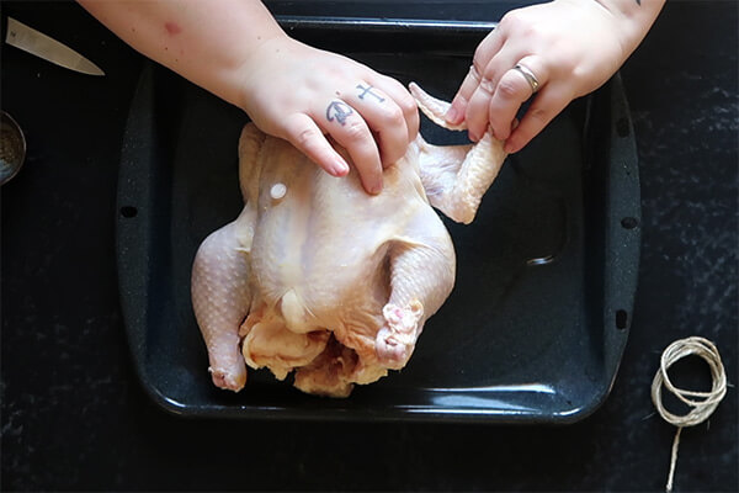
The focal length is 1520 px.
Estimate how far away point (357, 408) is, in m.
1.178
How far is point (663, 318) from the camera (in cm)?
127.1
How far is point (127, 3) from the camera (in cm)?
114.5
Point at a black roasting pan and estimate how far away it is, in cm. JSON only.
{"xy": [505, 259], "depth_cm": 123.6}
